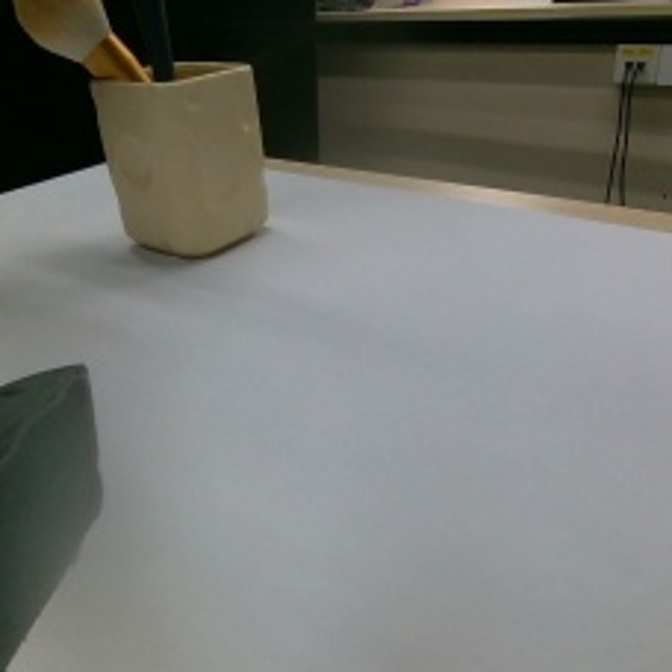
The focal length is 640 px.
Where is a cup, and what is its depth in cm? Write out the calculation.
Position in the image: (178, 128)
Opposite edges: (171, 79), (206, 256)
Size in the image = √((206 − 171)² + (256 − 79)²) = 180 px
True size ≈ 10.6 cm
Distance = focal length × true size / size in the image = 640 × 10.6 / 180 = 37.7 cm
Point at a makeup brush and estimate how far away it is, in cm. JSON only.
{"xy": [92, 48], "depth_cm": 37.3}
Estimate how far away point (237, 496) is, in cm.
22.1
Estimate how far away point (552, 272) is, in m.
0.363
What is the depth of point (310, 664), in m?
0.166
